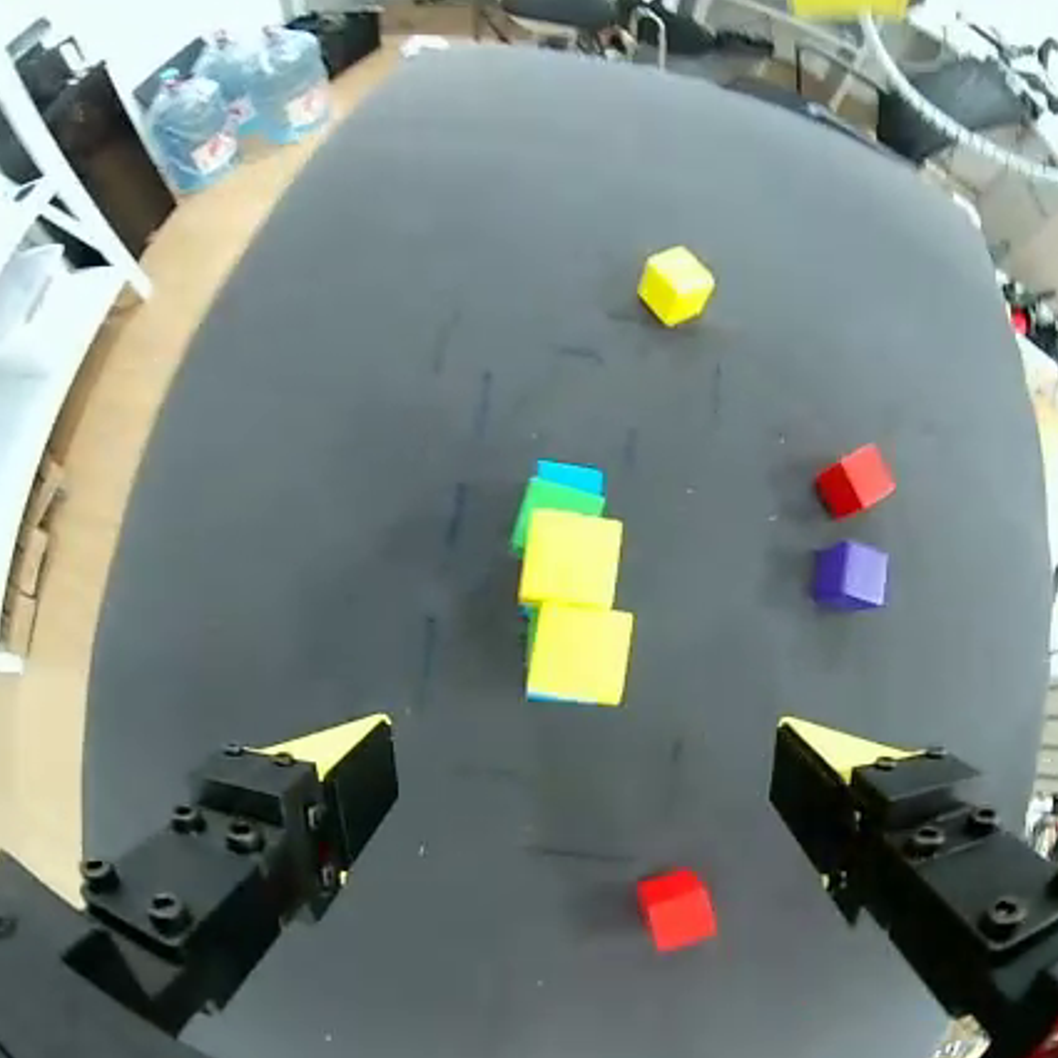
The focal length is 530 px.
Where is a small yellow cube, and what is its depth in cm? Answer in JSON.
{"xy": [583, 646], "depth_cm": 17.0}
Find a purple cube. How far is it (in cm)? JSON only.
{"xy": [852, 571], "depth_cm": 25.1}
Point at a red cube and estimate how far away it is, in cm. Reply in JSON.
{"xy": [675, 902], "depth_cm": 20.3}
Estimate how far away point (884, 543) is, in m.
0.292
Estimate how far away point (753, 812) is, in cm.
24.4
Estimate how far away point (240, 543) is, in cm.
24.0
